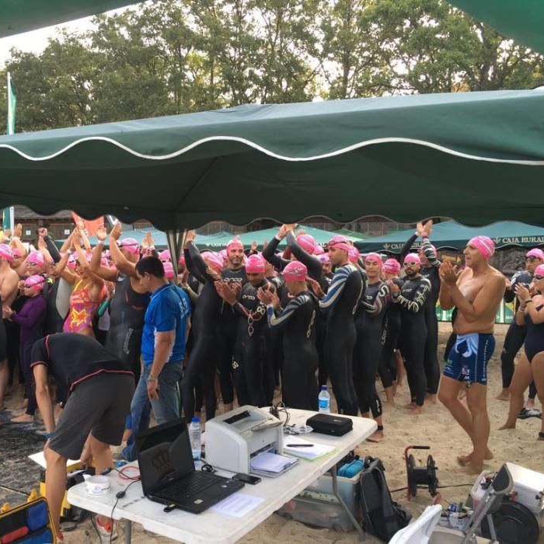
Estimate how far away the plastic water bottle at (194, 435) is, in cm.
318.4
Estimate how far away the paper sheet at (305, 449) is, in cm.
308.8
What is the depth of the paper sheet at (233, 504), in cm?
239.5
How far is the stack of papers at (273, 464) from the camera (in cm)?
283.6
